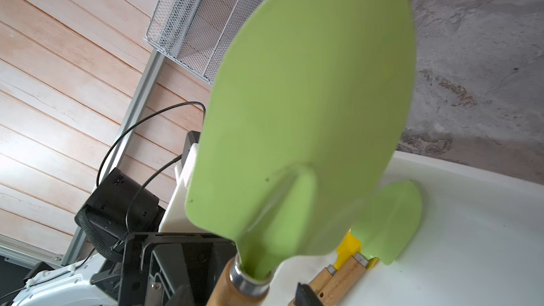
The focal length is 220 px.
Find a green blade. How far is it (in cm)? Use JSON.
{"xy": [384, 229], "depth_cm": 26.5}
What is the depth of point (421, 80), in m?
0.34
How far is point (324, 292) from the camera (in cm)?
28.6
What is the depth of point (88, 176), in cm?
59.1
